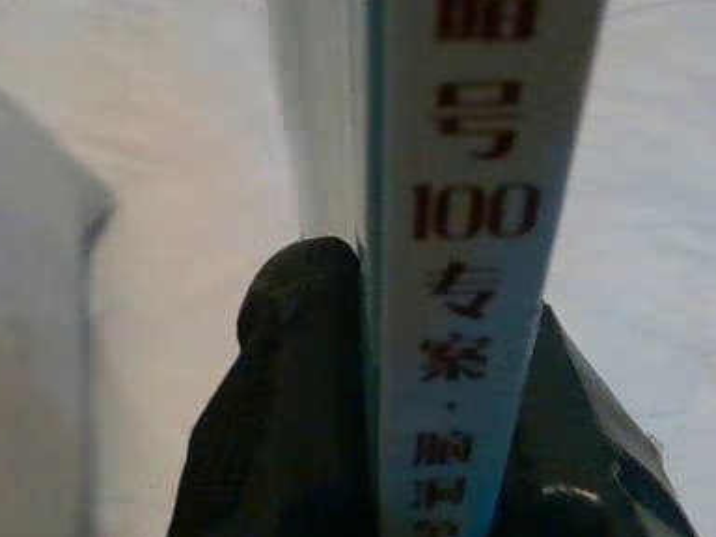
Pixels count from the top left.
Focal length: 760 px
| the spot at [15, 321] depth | 10.1in |
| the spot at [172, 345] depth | 14.9in |
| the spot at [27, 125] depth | 14.4in |
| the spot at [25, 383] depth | 9.6in |
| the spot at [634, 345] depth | 14.7in |
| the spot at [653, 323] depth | 15.1in |
